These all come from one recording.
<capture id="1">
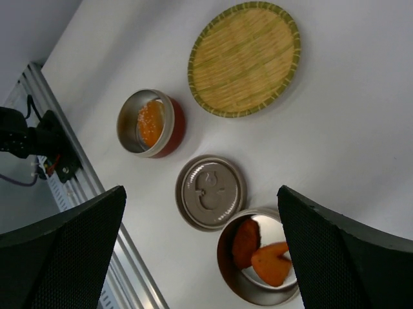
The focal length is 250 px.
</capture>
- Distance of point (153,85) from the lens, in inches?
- Approximately 19.0 inches.
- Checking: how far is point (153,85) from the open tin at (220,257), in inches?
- It comes to 13.1 inches.
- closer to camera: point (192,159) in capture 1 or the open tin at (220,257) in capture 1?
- The open tin at (220,257) in capture 1, I think.
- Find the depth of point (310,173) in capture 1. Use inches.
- Depth: 13.0 inches.
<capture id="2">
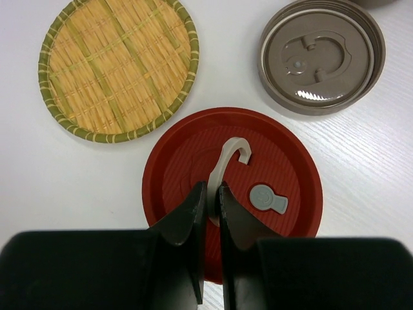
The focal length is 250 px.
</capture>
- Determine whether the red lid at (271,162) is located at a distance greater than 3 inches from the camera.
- yes
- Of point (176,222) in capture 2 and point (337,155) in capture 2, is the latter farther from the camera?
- yes
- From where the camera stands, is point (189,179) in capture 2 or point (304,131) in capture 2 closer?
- Point (189,179) in capture 2 is nearer.
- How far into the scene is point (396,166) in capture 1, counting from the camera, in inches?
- 11.2 inches, roughly.
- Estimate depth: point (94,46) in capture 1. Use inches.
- Its depth is about 23.1 inches.
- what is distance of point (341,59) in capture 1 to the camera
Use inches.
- Its depth is about 12.8 inches.
